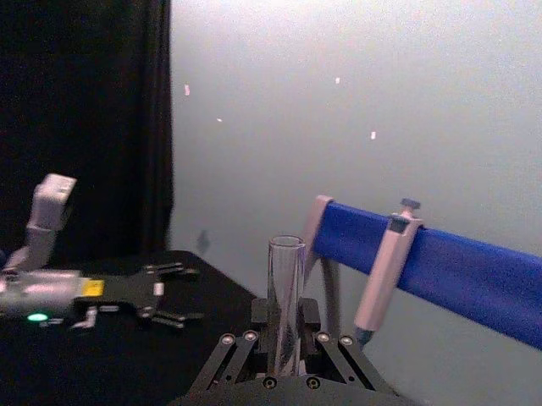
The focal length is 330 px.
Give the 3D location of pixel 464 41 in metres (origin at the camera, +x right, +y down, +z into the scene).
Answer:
(0.230, -0.191, 0.388)

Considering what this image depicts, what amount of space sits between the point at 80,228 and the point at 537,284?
101.3 centimetres

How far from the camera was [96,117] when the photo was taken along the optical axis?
0.913 m

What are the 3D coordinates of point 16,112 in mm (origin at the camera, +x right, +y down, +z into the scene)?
(-613, -222, 802)

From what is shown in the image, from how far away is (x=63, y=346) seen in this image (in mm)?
509

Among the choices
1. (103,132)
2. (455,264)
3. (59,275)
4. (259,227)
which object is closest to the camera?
(455,264)

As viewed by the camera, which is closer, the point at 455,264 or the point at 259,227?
the point at 455,264

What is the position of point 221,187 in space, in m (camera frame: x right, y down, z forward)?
(-0.117, -0.039, 0.824)

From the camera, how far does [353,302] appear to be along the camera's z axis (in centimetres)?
53.5

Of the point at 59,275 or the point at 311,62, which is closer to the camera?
the point at 59,275

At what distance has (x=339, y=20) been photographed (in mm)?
524

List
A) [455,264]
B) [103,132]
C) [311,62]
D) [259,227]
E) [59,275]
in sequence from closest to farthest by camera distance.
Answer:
[455,264] → [59,275] → [311,62] → [259,227] → [103,132]

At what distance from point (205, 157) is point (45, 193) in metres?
0.580

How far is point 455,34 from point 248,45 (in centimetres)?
42.8

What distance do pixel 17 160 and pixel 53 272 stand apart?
601 millimetres

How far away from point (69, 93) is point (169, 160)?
30.9cm

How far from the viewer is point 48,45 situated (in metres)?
0.816

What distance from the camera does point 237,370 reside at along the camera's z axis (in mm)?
117

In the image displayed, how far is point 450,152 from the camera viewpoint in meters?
0.411

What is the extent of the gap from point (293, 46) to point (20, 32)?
0.664 meters

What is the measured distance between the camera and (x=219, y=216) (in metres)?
0.841

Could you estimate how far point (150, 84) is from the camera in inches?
38.10
